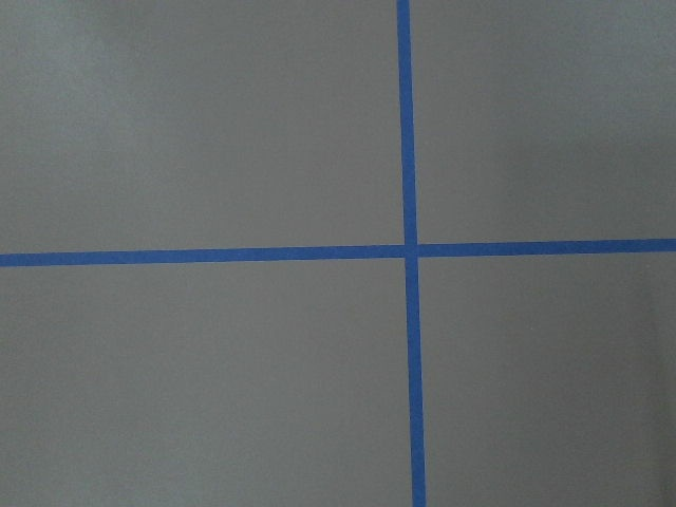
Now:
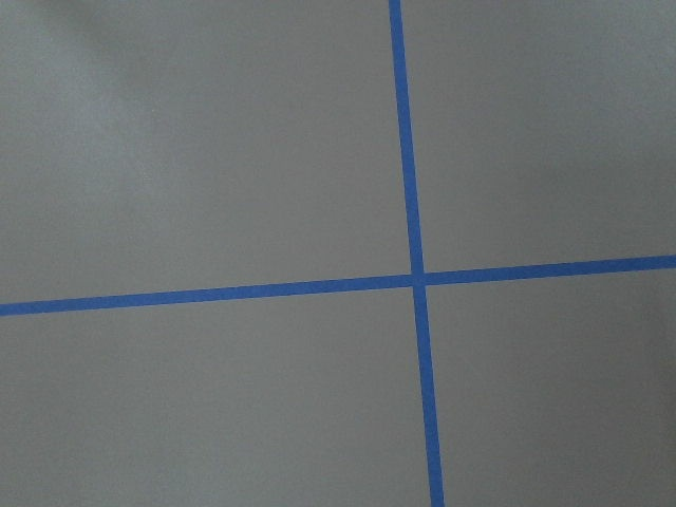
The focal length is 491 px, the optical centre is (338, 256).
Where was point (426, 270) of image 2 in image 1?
[419, 242]
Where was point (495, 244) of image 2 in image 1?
[492, 218]
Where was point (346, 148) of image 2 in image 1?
[344, 109]
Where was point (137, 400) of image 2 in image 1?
[110, 363]
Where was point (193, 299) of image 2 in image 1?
[174, 260]
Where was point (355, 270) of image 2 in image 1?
[346, 238]
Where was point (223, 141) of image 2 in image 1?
[212, 93]
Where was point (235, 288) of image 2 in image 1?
[219, 251]
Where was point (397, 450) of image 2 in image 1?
[380, 423]
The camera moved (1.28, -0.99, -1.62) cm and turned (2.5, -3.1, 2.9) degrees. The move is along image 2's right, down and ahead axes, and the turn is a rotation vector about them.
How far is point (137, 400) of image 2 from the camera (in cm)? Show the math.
In image 1: (110, 363)
Lens distortion: small
With the camera's turn undone = (110, 363) rotated by (-2.5, 3.1, -2.9) degrees = (145, 394)
Disparity in x = 145 - 137 = 8 px, too small to triangulate
Depth by eye: about 39.8 cm
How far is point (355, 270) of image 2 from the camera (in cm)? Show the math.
In image 1: (346, 238)
Lens distortion: small
With the camera's turn undone = (346, 238) rotated by (-2.5, 3.1, -2.9) degrees = (372, 258)
Disparity in x = 372 - 355 = 17 px
Pixels from centre = 372 - 338 = 34 px
Depth = (focal length * move right - pixels from centre * move ahead) / disparity = (491 * 1.28 - 34 * (-1.62)) / 17 = (628.48 - (-55.08)) / 17 = 683.56 / 17 = 40.2 cm
